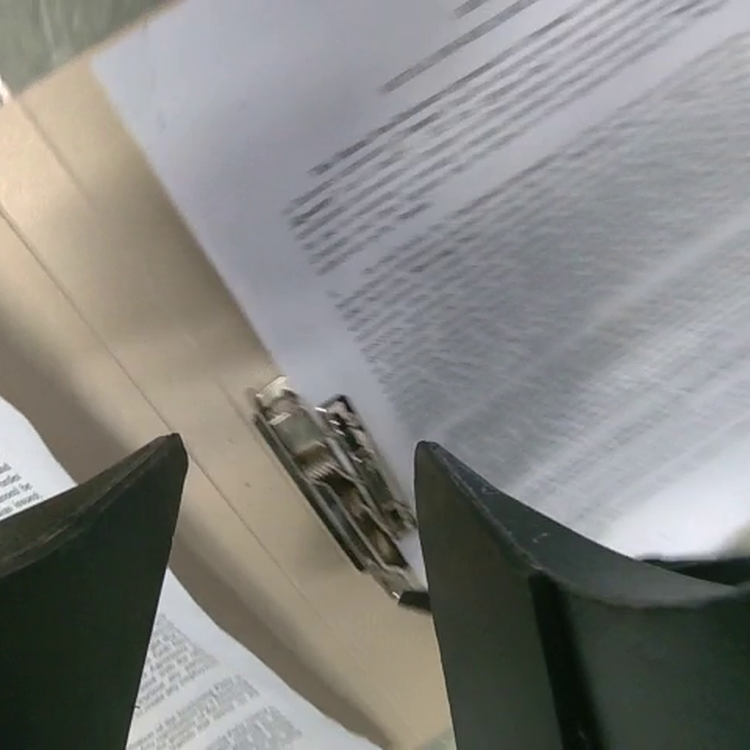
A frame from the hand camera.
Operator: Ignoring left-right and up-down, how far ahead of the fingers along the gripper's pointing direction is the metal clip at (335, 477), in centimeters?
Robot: Approx. 3.0 cm.
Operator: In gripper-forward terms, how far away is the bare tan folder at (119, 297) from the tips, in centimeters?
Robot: About 4.7 cm.
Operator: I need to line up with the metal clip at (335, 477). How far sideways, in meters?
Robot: Probably 0.011 m right.
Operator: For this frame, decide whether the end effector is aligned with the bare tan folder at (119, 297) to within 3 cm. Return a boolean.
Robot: False
